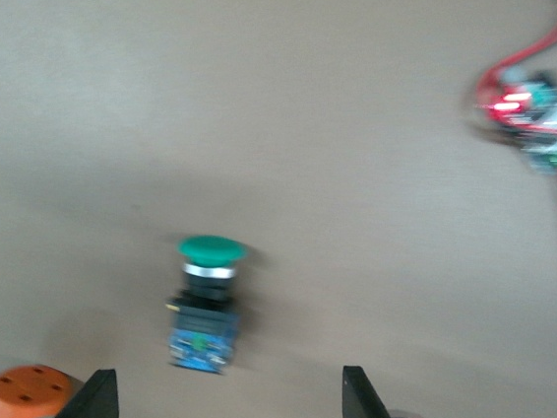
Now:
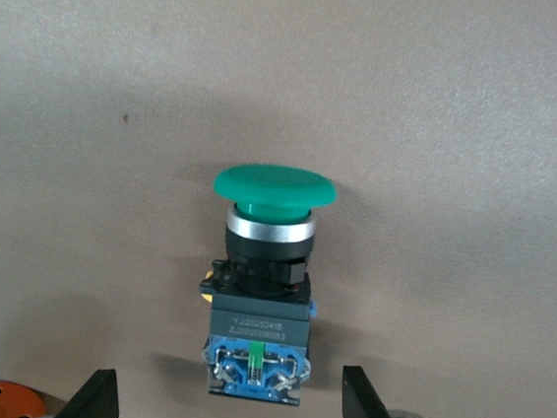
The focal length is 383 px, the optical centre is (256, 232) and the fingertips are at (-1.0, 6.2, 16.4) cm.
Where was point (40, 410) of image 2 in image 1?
[66, 384]
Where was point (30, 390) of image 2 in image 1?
[60, 372]
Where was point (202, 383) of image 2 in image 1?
[166, 358]
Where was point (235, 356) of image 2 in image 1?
[186, 342]
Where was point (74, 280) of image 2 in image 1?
[91, 299]
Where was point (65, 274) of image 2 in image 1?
[87, 295]
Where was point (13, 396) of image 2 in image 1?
[49, 374]
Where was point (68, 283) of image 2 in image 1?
[88, 301]
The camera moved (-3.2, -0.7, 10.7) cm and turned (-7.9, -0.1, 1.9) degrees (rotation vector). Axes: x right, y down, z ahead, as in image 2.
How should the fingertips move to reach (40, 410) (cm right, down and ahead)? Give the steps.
In image 1: (66, 384)
Lens distortion: small
Without the rotation = (66, 384) rotated by (7.9, 0.1, -1.9) degrees = (79, 331)
Parallax in y = 331 − 410 = -79 px
Pixels from centre = 331 − 232 = 99 px
Depth = (focal length × move down − pixels from centre × move ahead) ÷ parallax = (383 × (-0.7) − 99 × 10.7) ÷ (-79) = (-268.1 − 1059.3) ÷ (-79) = -1327.4 ÷ (-79) = 16.8 cm
Right of the camera ≈ -9.6 cm
Down from the camera ≈ 7.9 cm
Offset = (right, down, depth) − fingertips = (-9.6, 7.9, 16.8) − (-1.0, 6.2, 16.4) = (-8.6, 1.7, 0.4) cm
Between the fingers? no
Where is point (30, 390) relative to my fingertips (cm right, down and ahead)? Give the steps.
In image 1: (60, 372)
Lens distortion: small
Without the rotation = (60, 372) rotated by (7.9, 0.1, -1.9) degrees = (72, 321)
Parallax in y = 321 − 390 = -69 px
Pixels from centre = 321 − 232 = 89 px
Depth = (focal length × move down − pixels from centre × move ahead) ÷ parallax = (383 × (-0.7) − 89 × 10.7) ÷ (-69) = (-268.1 − 952.3) ÷ (-69) = -1220.4 ÷ (-69) = 17.7 cm
Right of the camera = (x − centre x) × depth ÷ focal length = (30 − 256) × 17.7 ÷ 383 = -10.4 cm
Down from the camera = (y − centre y) × depth ÷ focal length = (390 − 232) × 17.7 ÷ 383 = 7.3 cm
Offset = (right, down, depth) − fingertips = (-10.4, 7.3, 17.7) − (-1.0, 6.2, 16.4) = (-9.4, 1.1, 1.3) cm
Between the fingers? no
